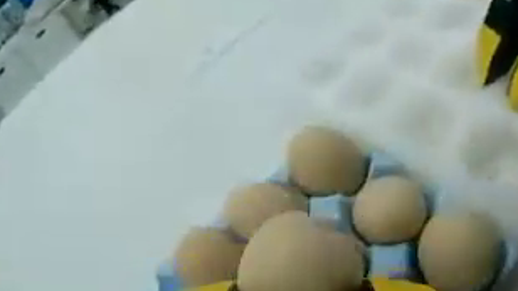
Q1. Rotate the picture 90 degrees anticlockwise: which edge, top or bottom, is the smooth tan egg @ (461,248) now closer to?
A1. top

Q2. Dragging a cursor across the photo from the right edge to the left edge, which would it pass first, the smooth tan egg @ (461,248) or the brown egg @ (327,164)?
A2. the smooth tan egg

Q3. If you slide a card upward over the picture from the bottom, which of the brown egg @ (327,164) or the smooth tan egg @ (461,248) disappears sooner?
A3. the smooth tan egg

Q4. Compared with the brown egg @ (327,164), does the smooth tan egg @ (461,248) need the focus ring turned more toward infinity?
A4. no

